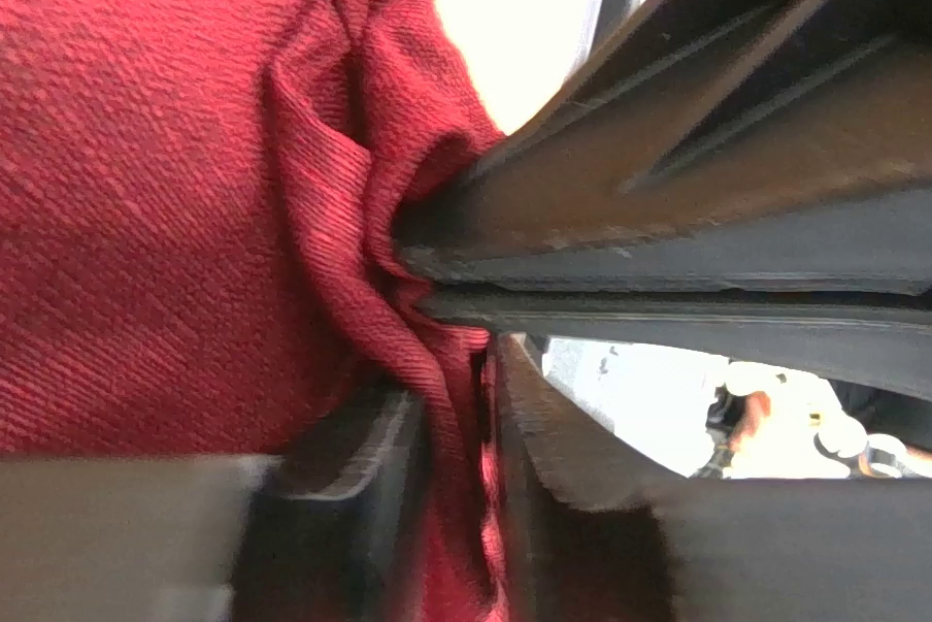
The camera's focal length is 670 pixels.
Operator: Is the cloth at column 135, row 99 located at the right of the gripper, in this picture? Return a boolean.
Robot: False
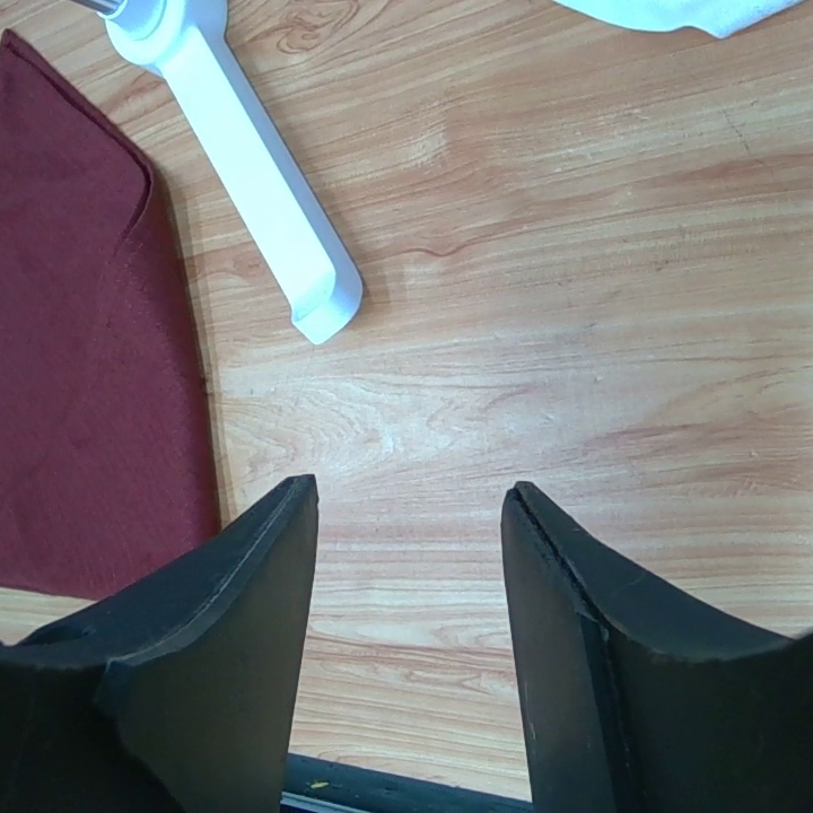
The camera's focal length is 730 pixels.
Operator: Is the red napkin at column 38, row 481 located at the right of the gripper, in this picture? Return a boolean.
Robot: False
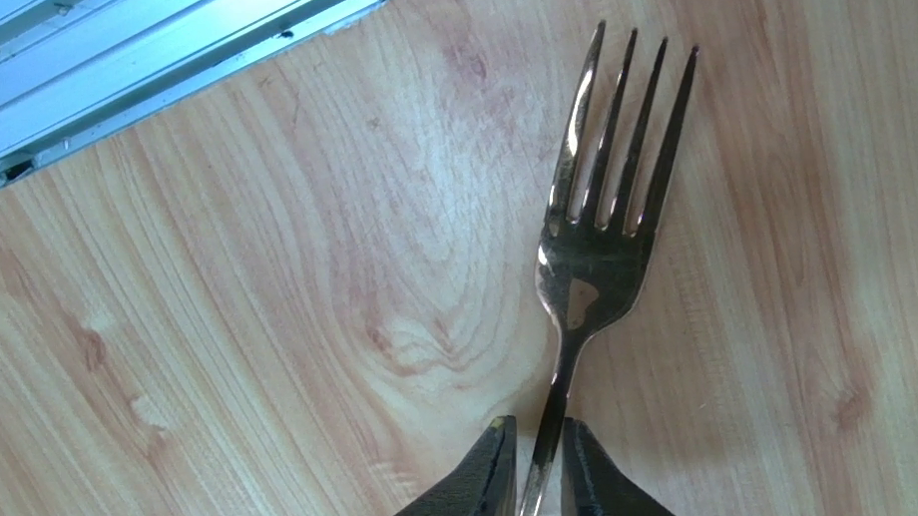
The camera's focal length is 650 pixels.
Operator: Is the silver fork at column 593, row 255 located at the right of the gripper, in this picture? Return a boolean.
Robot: True
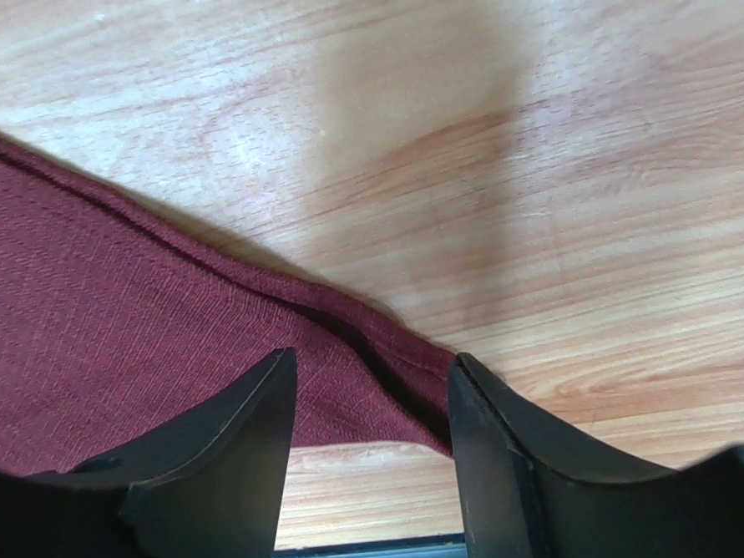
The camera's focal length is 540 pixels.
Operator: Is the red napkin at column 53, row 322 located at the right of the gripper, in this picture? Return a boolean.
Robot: False
